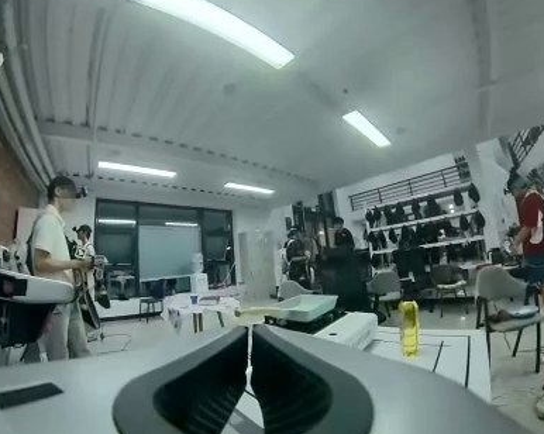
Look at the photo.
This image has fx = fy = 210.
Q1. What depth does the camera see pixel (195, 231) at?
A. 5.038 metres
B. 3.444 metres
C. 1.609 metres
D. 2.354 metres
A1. A

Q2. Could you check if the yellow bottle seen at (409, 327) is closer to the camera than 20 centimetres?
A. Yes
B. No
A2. B

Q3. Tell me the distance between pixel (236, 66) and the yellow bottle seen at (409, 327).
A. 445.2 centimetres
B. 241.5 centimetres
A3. B

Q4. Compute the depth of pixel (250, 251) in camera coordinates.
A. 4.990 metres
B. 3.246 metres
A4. A

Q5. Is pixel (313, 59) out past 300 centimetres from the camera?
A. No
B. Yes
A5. A

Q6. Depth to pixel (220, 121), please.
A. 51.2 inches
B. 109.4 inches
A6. B

